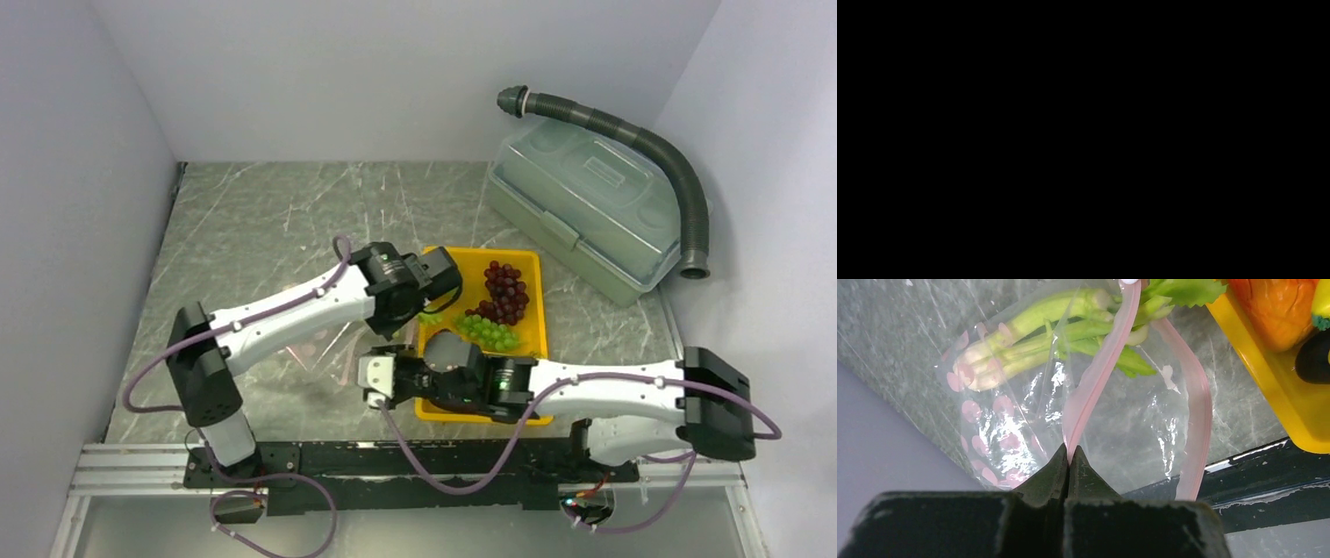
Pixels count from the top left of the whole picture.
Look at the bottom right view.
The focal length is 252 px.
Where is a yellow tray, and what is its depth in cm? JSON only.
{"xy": [1268, 378], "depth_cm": 17.5}
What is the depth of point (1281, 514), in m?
0.303
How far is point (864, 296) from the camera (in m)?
0.381
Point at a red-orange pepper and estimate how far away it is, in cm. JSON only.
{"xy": [1280, 303], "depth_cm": 16.0}
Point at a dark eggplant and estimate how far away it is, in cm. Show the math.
Pixel: (1314, 357)
Opposite edges: (1312, 335), (1312, 383)
Size in pixels = 383 - 335 = 48 px
Physical size ≈ 3.5 cm
Depth = focal length · physical size / size in pixels = 252 · 3.5 / 48 = 18.4 cm
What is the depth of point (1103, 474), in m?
0.397
